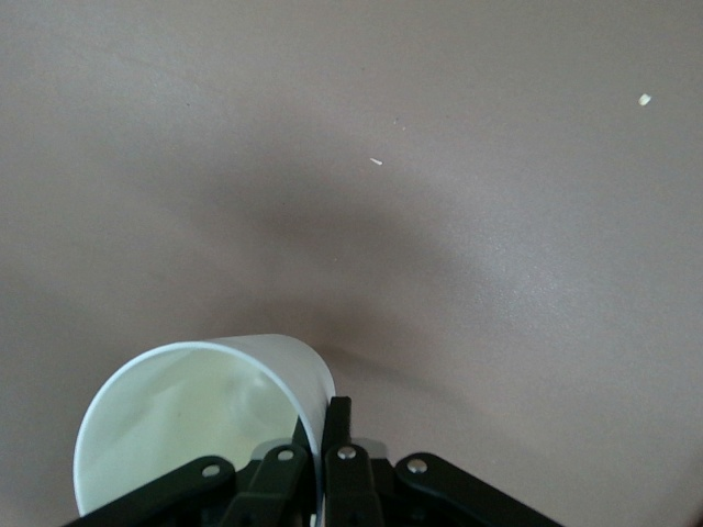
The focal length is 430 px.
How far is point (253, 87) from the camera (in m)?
0.215
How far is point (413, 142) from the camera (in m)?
0.207
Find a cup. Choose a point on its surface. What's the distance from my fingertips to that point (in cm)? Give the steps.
Where the fingertips would meet: at (326, 419), depth: about 16.4 cm
Cup: at (187, 401), depth: about 18.3 cm
Ahead = object depth - fingertip depth = 18.3 - 16.4 = 1.9 cm
Right of the fingertips: about -6.1 cm
Down from the fingertips: about -0.1 cm
Total distance = sqrt(ahead^2 + right^2 + down^2) = sqrt(1.9^2 + (-6.1)^2 + (-0.1)^2) = 6.4 cm
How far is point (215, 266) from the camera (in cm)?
22.4
